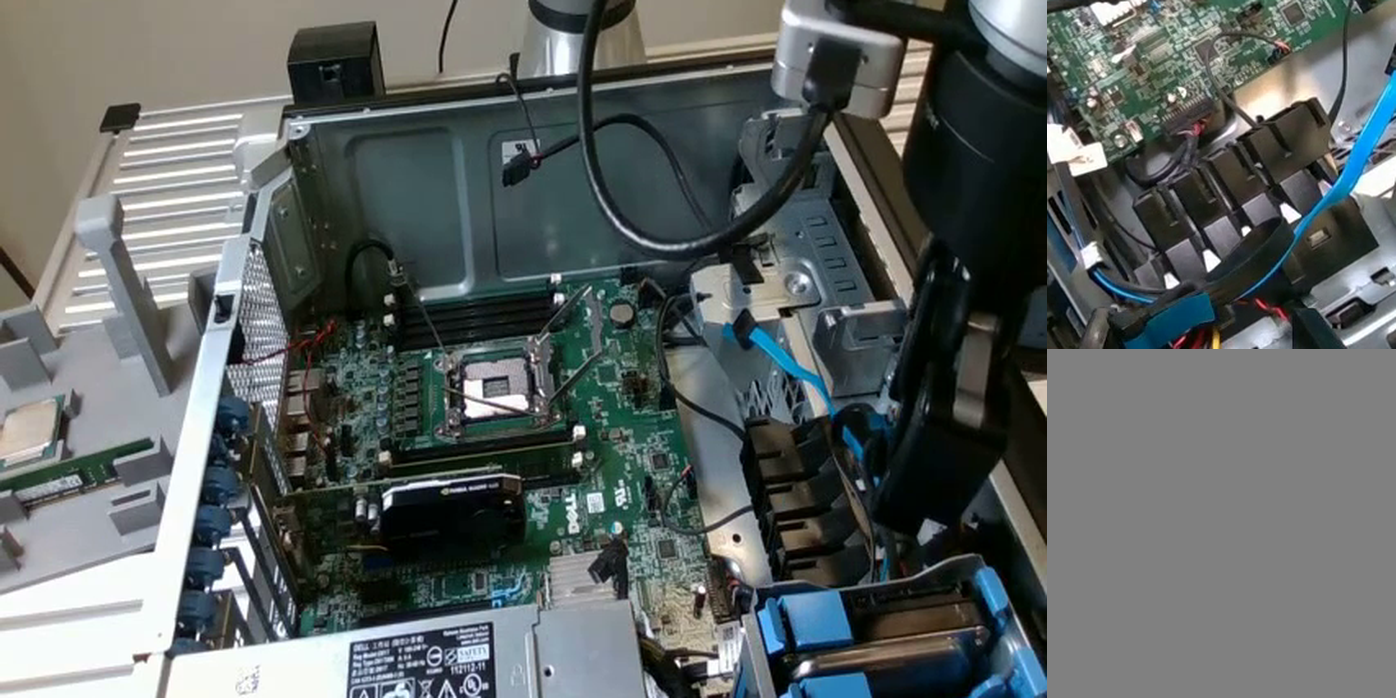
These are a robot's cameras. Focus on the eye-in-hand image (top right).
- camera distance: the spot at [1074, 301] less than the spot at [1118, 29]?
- Yes.
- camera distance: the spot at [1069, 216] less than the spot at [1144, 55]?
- Yes.
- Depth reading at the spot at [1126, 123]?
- Approximately 29.7 centimeters.
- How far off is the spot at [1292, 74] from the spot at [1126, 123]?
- Approximately 11.2 centimeters.
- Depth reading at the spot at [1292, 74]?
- Approximately 32.7 centimeters.
